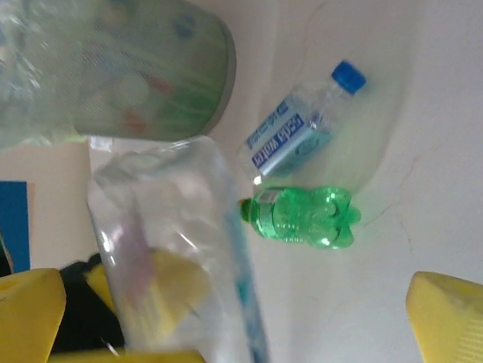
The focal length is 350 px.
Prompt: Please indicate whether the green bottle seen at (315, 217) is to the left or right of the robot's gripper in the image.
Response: right

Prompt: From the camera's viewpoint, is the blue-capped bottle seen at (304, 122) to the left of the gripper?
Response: Nope.

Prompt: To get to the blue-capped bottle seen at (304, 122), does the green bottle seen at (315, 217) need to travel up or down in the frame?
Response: up

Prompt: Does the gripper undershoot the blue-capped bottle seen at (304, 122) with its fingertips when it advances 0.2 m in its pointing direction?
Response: Yep.

